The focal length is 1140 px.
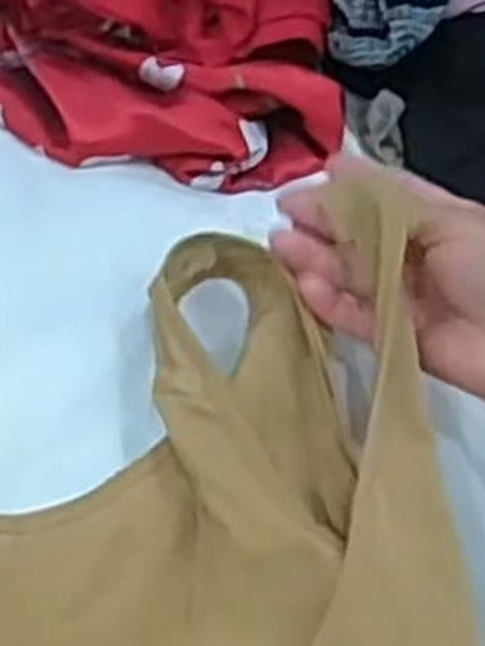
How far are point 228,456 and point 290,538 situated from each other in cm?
4.5

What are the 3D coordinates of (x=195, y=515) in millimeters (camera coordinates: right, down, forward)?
(-18, 76, 457)

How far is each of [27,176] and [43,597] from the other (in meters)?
0.252

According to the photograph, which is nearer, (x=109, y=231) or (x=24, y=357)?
(x=24, y=357)

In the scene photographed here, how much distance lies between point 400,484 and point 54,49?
0.335 metres

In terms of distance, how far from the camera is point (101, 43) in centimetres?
63.8

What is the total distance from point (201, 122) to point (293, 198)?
0.320ft

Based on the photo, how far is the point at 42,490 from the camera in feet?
1.583

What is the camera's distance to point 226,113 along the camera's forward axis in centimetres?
58.4

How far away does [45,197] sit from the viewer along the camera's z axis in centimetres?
58.6

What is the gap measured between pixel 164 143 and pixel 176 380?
0.518 feet

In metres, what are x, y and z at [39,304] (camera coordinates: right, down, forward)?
(-0.095, -0.009, 0.537)

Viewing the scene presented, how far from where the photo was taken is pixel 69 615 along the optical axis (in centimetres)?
41.9

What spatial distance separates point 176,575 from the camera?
1.448 feet

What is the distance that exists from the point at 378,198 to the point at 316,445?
107 mm

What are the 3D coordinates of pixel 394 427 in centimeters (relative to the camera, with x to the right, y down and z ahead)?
(5.9, 4.0, 44.1)

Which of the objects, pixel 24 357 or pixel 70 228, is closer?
pixel 24 357

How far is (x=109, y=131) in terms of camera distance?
0.594 meters

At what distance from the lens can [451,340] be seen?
18.08 inches

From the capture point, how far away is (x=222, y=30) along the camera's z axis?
0.610 m
